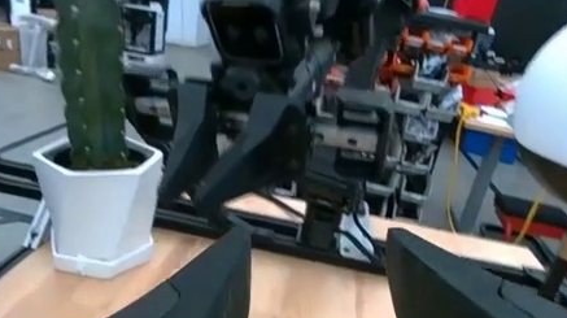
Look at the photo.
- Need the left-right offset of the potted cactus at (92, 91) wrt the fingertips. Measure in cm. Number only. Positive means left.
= 20.7
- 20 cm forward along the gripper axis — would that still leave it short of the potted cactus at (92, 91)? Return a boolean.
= true
